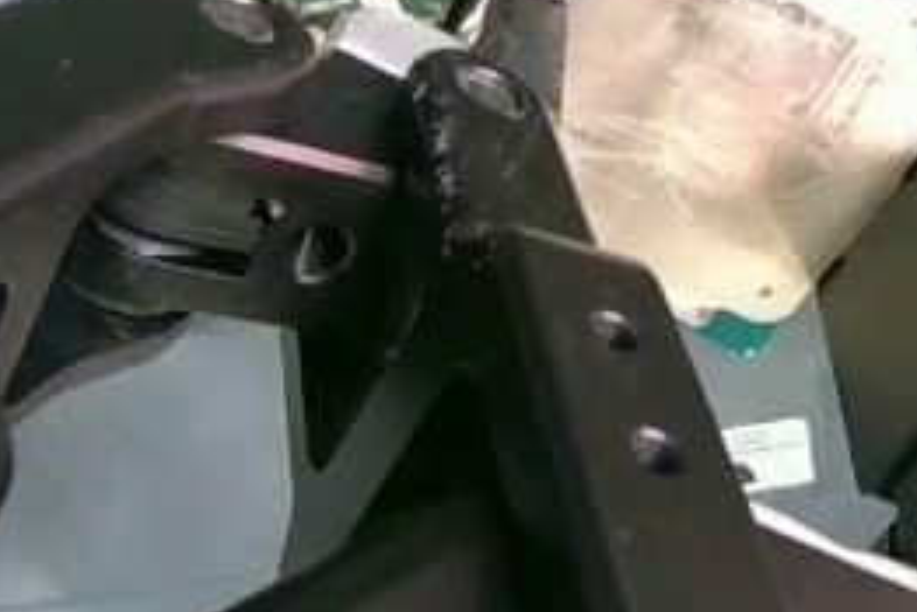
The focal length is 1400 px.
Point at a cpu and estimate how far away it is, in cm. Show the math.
Pixel: (761, 113)
Edges: (565, 0), (885, 194)
Size in the image = √((885 - 565)² + (194 - 0)²) = 374 px
Physical size ≈ 4.1 cm
Depth = focal length × physical size / size in the image = 1400 × 4.1 / 374 = 15.3 cm
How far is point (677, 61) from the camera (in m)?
0.14
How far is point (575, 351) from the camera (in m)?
0.08
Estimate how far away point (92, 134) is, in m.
0.09
